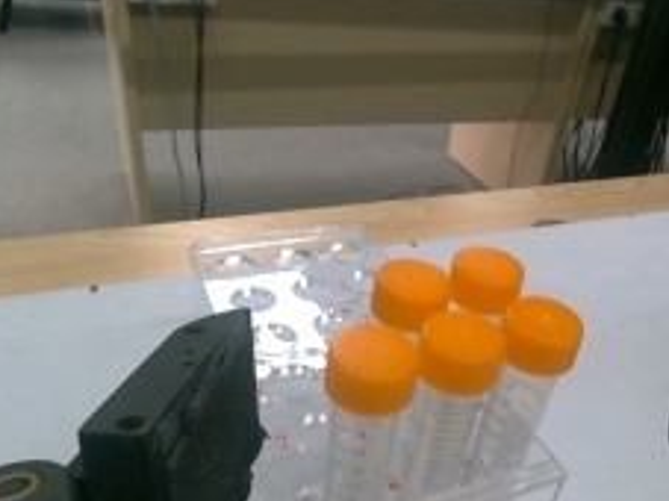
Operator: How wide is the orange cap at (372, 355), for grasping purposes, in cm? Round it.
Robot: 2
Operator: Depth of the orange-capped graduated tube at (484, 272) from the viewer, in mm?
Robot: 175
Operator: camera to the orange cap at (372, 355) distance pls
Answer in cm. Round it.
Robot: 14
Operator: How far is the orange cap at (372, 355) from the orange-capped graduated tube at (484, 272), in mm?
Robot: 50
